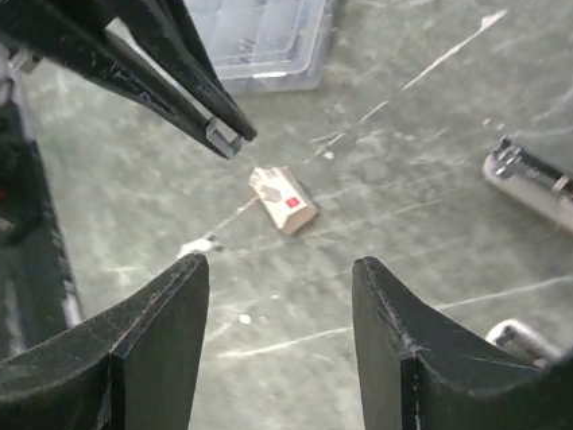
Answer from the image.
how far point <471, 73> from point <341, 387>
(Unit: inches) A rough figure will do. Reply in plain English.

My estimate is 10 inches.

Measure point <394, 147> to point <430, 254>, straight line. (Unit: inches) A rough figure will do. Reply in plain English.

4 inches

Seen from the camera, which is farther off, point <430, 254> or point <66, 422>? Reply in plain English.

Point <430, 254>.

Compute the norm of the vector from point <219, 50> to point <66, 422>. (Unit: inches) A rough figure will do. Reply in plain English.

19 inches

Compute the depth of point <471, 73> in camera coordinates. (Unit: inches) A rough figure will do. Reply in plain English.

It's about 17 inches away.

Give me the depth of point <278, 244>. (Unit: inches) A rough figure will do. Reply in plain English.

18 inches.

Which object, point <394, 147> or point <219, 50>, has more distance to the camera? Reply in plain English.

That's point <219, 50>.

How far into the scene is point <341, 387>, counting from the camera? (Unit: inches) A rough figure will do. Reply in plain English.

15 inches, roughly.

